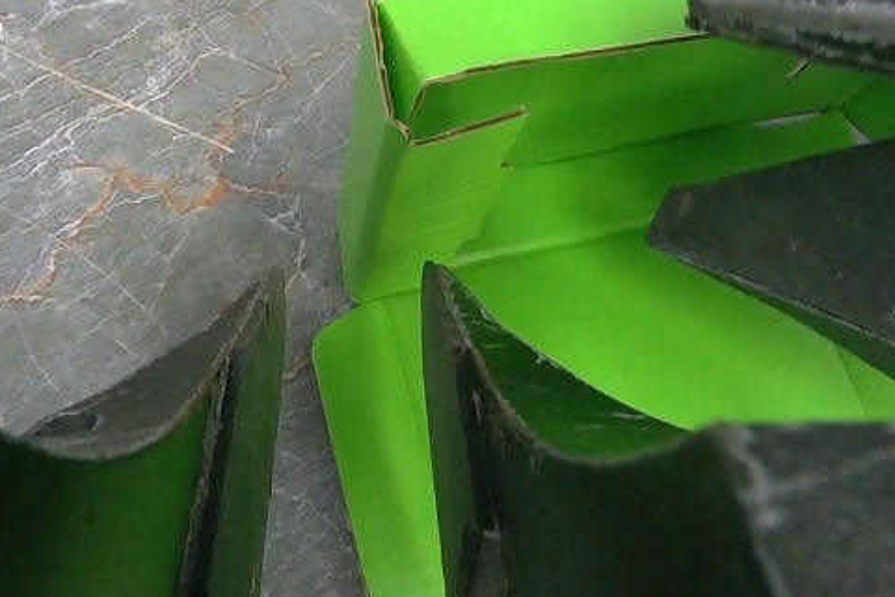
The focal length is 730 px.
Q: How far are the pincers' tips from the green cardboard at (551,162)? Answer in a sentence.
A: The gap is 6.0 centimetres.
